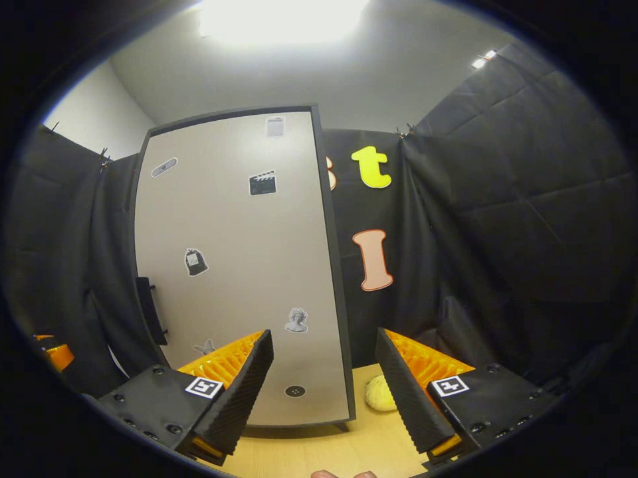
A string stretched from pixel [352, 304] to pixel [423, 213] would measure 66.2 cm.
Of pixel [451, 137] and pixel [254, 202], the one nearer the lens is pixel [254, 202].
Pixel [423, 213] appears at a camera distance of 102.1 cm.
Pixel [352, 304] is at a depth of 105.6 cm.
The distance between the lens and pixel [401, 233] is 106.4 cm.
